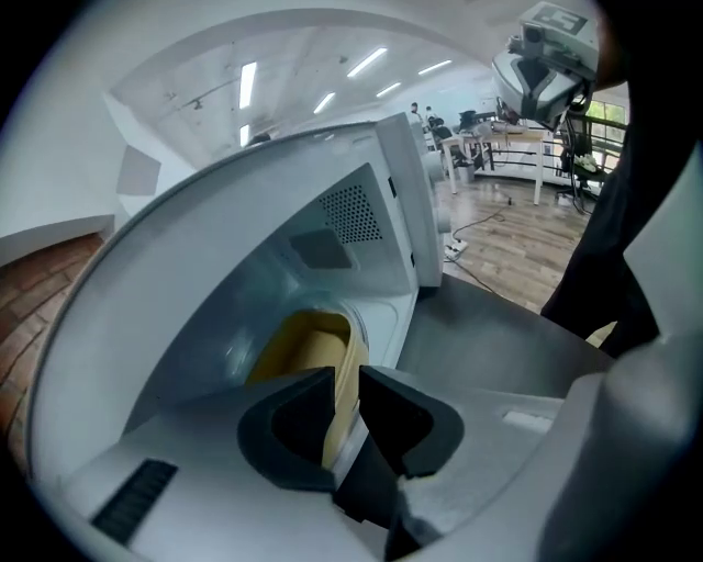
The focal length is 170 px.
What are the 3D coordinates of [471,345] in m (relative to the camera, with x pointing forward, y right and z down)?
(0.186, 0.162, 0.085)

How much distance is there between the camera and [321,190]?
0.082 metres

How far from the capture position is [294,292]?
0.361m

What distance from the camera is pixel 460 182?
2.135m

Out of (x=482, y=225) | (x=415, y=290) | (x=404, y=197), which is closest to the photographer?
(x=404, y=197)

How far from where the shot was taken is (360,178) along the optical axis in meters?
0.138

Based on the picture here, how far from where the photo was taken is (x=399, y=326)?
21.1 cm

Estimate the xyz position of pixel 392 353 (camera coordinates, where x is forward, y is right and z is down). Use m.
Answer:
(0.192, 0.052, 0.089)

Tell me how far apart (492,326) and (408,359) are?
0.130m

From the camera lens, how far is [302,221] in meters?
0.216

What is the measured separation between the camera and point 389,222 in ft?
0.530

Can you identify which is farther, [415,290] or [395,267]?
[415,290]

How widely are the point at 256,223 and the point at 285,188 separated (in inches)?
0.85

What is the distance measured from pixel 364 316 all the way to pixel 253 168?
22.2cm

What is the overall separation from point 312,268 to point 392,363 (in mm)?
203

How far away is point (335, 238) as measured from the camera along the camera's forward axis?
21.4 cm

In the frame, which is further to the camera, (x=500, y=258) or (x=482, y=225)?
(x=482, y=225)

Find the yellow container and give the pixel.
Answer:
[299, 348]
